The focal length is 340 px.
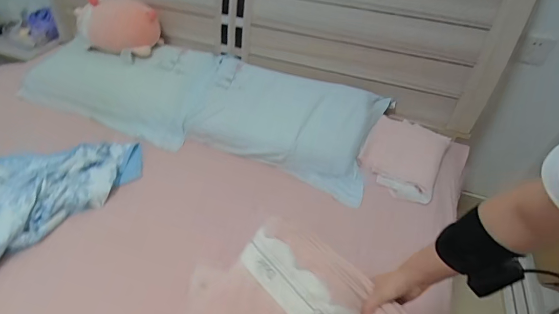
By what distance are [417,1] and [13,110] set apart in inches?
57.60

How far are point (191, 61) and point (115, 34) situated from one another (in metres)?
0.31

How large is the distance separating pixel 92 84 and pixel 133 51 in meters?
0.20

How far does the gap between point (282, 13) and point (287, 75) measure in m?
0.23

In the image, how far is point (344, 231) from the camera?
1.06m

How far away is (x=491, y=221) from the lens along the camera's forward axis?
0.45 meters

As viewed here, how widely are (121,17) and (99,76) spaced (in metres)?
0.24

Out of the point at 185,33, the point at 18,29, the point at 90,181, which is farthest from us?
the point at 18,29

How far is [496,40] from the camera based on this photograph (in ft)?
3.62

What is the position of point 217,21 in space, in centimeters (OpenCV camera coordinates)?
(-24.4, -52.7, 128.5)

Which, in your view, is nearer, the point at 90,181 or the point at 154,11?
the point at 90,181

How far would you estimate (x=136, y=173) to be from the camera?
3.492 feet

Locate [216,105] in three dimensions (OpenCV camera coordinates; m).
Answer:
(-0.232, -0.188, 1.222)

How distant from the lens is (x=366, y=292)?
59.1 cm

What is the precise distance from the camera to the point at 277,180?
43.95 inches

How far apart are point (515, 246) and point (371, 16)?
36.89 inches

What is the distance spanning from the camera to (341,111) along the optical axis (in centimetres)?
124.5

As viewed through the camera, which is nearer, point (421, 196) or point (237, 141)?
point (421, 196)

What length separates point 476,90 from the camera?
1.21 meters

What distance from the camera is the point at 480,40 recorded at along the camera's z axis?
1.10m

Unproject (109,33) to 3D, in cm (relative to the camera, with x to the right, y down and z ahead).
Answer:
(-66.1, -48.0, 125.0)

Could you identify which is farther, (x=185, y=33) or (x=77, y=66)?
(x=185, y=33)

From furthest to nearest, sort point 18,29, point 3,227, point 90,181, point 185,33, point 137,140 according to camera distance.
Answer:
point 18,29 > point 185,33 > point 137,140 > point 90,181 > point 3,227
